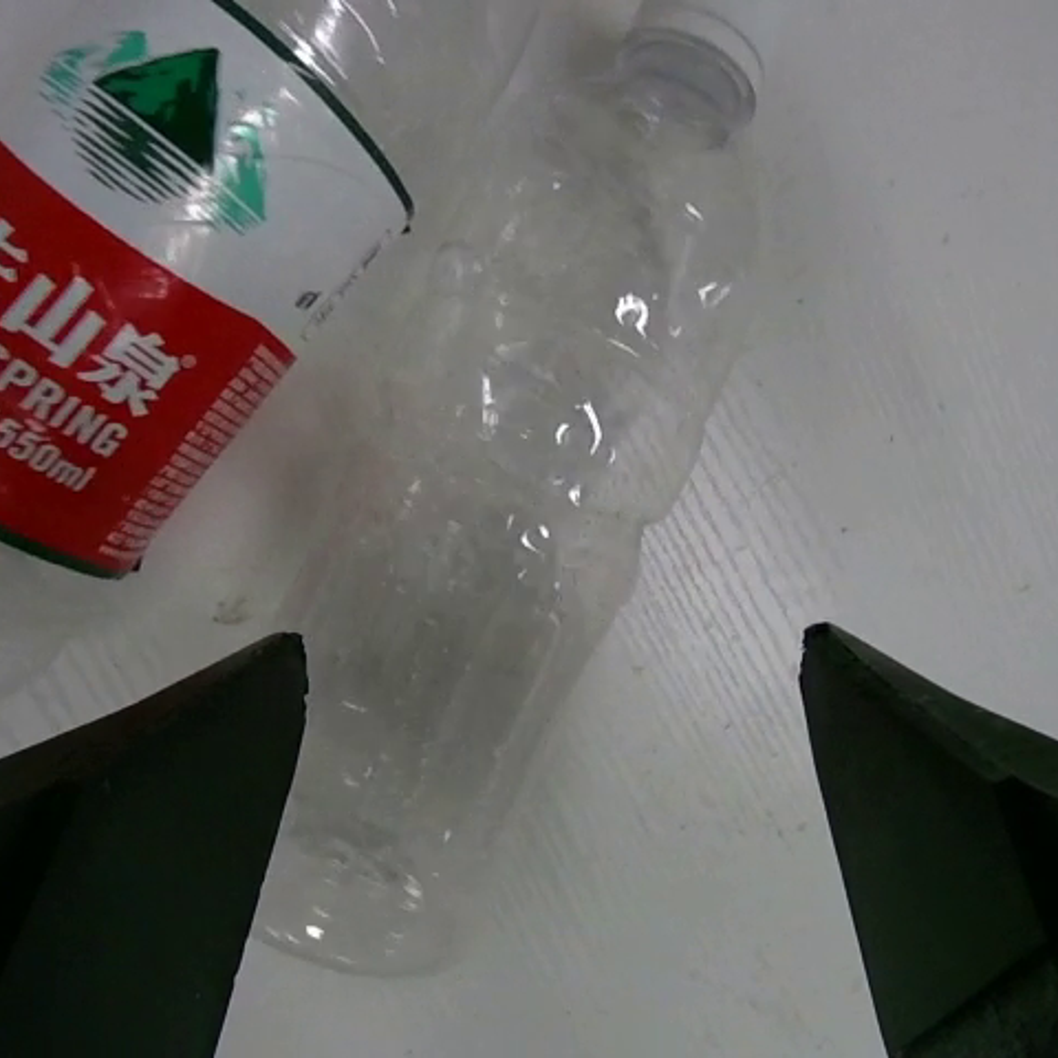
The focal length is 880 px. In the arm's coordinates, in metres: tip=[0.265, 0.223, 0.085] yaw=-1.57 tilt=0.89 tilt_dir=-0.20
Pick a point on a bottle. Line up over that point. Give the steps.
Bottle: at (567, 347)
Going straight down, the gripper lands at: (502, 614)
Error right in the picture ≈ 0.016 m
Error up in the picture ≈ 0.063 m
Picture right, in the arm's axes = (cos(yaw), sin(yaw)) = (cos(-1.57), sin(-1.57)) = (0.001, -1.000)
Picture up, in the arm's axes = (-sin(yaw), cos(yaw)) = (1.000, 0.001)
Move = error right · picture right + error up · picture up = 0.016 · (0.001, -1.000) + 0.063 · (1.000, 0.001) = (0.063, -0.016) m
Goal = tip + move = (0.265, 0.223) + (0.063, -0.016) = (0.328, 0.207) m
Length of the move = √(0.063² + (-0.016)²) = 0.065 m
Lined up before the move (within 0.02 m)? 0.065 ≥ 0.02, so no
